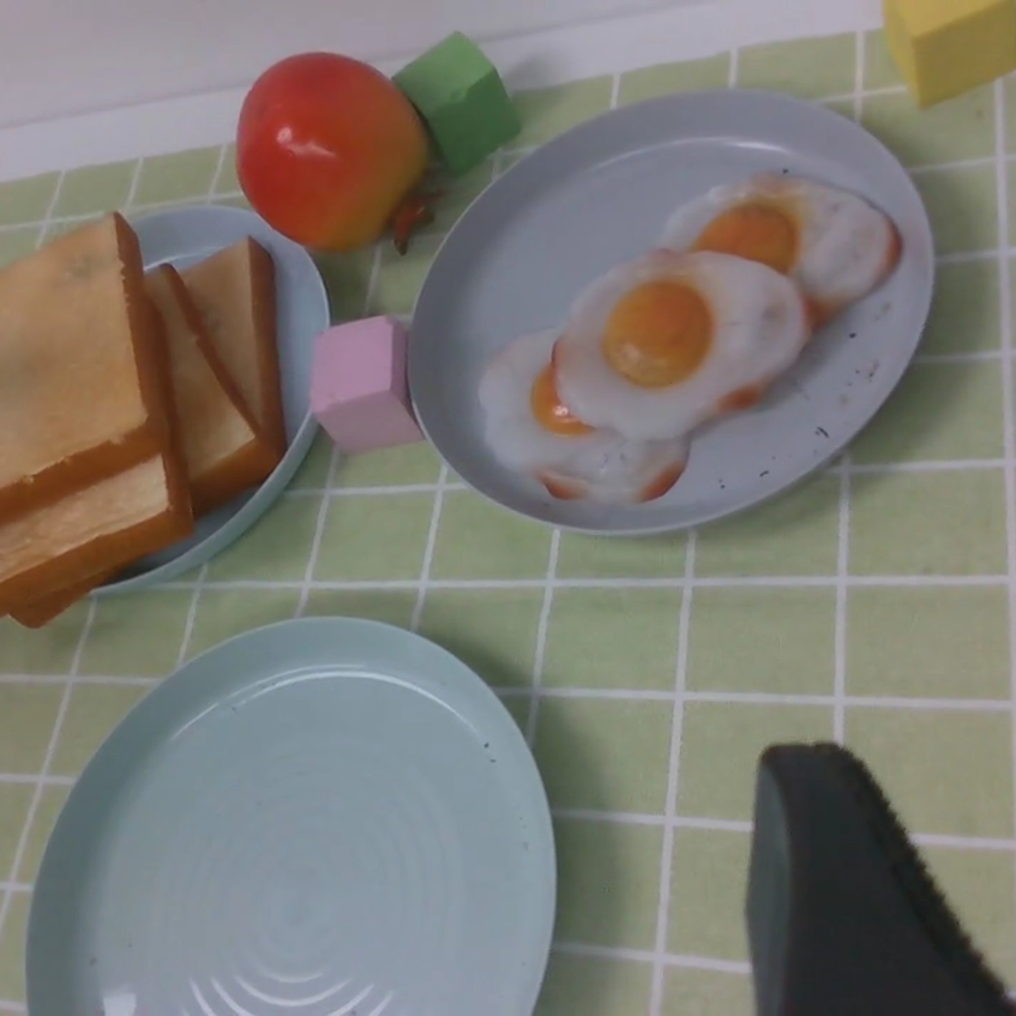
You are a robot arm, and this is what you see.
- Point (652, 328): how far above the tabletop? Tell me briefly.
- It's 0.9 inches up.
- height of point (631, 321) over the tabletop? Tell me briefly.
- It's 0.9 inches up.
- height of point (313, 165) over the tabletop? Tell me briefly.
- It's 2.4 inches up.
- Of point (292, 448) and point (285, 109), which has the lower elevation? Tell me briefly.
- It's point (292, 448).
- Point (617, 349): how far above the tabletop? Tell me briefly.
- It's 0.8 inches up.
